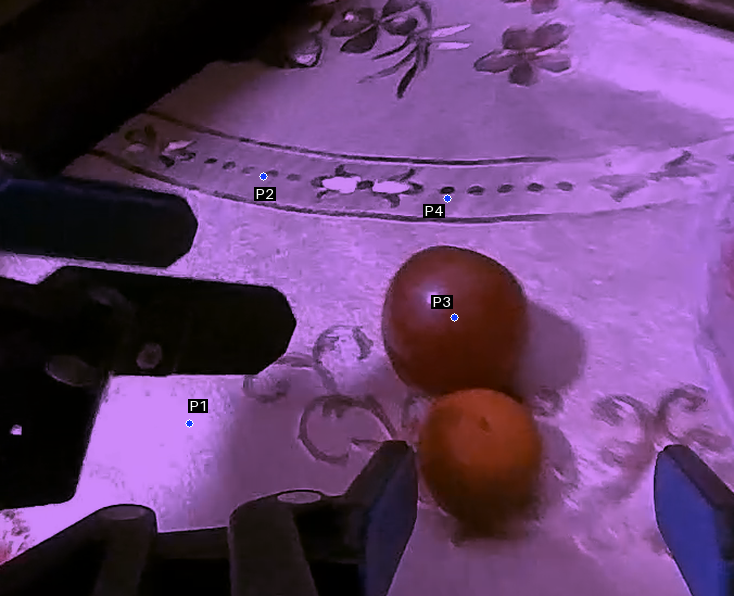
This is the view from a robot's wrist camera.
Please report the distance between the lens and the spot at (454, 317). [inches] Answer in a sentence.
That's 7.8 inches.

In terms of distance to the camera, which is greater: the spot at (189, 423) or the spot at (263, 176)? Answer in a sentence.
I think the spot at (263, 176).

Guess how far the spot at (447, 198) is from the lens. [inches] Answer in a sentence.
Its depth is about 10.9 inches.

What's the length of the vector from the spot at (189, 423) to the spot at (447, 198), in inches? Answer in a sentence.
That's roughly 4.6 inches.

